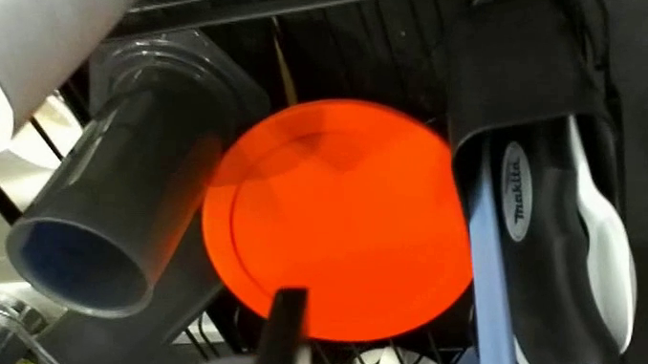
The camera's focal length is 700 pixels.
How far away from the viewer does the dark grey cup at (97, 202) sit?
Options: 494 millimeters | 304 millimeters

304 millimeters

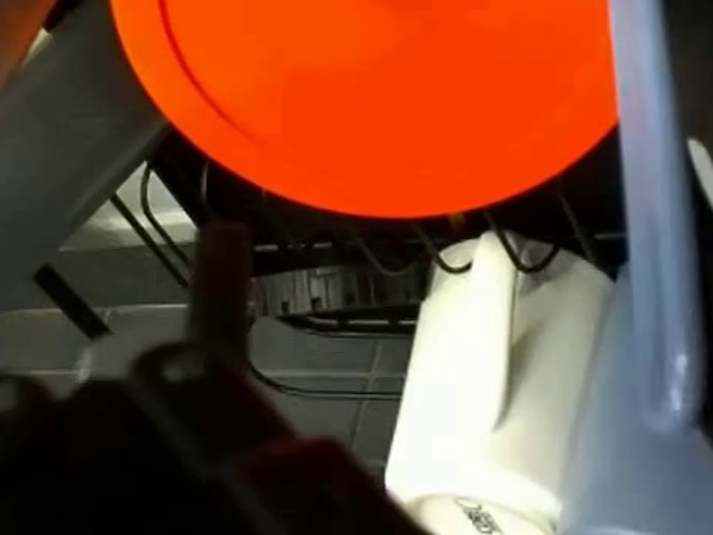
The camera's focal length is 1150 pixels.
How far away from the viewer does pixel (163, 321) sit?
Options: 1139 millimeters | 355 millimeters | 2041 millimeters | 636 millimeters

636 millimeters

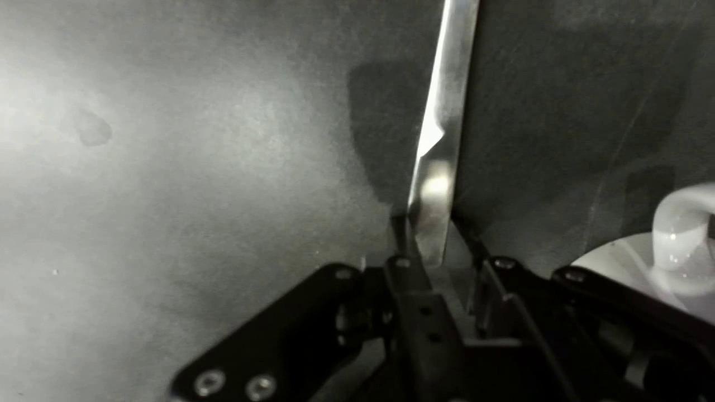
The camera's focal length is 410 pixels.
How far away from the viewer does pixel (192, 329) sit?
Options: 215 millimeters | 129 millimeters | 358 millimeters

215 millimeters

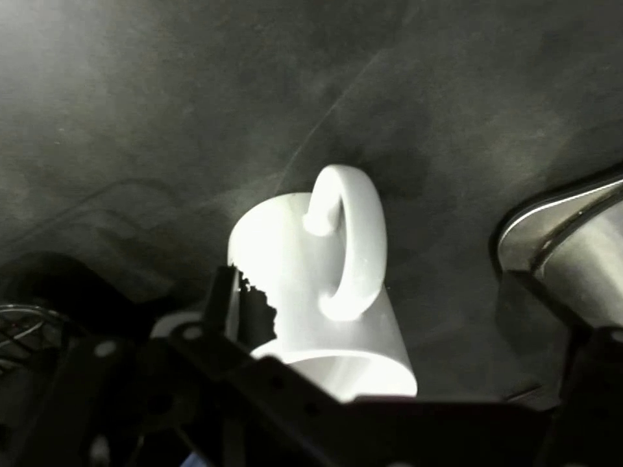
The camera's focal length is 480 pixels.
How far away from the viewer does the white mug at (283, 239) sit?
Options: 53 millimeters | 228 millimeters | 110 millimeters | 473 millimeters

228 millimeters

